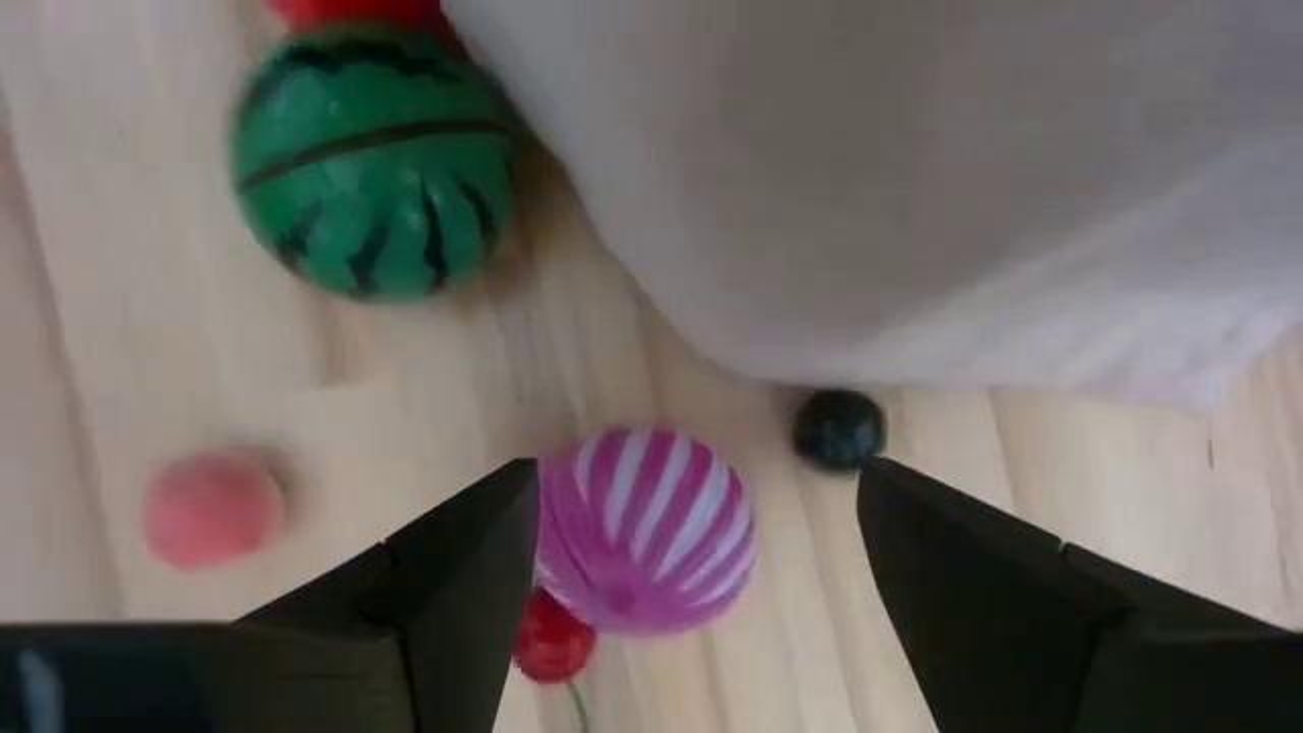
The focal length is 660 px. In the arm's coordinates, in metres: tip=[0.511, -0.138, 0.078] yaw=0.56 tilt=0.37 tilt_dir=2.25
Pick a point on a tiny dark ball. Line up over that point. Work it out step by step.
Tiny dark ball: at (839, 430)
Going straight down, the gripper lands at: (705, 455)
Gap right in the image ≈ 0.035 m
Gap up in the image ≈ 0.004 m
Image right, in the arm's axes = (cos(yaw), sin(yaw)) = (cos(0.56), sin(0.56)) = (0.847, 0.531)
Image up, in the arm's axes = (-sin(yaw), cos(yaw)) = (-0.531, 0.847)
Move = gap right × image right + gap up × image up = 0.035 × (0.847, 0.531) + 0.004 × (-0.531, 0.847) = (0.028, 0.022) m
Goal = tip + move = (0.511, -0.138) + (0.028, 0.022) = (0.539, -0.116) m
Distance to move = √(0.028² + 0.022²) = 0.036 m
Already lined up (within 0.02 m)? 0.036 ≥ 0.02, so no
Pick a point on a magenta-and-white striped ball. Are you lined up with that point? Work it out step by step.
Magenta-and-white striped ball: at (646, 532)
Going straight down, the gripper lands at: (705, 455)
Gap right in the image ≈ -0.014 m
Gap up in the image ≈ -0.016 m
Image right, in the arm's axes = (cos(yaw), sin(yaw)) = (cos(0.56), sin(0.56)) = (0.847, 0.531)
Image up, in the arm's axes = (-sin(yaw), cos(yaw)) = (-0.531, 0.847)
Move = gap right × image right + gap up × image up = -0.014 × (0.847, 0.531) + (-0.016) × (-0.531, 0.847) = (-0.003, -0.021) m
Goal = tip + move = (0.511, -0.138) + (-0.003, -0.021) = (0.508, -0.159) m
Distance to move = √((-0.003)² + (-0.021)²) = 0.021 m
Lined up (within 0.02 m)? 0.021 ≥ 0.02, so no
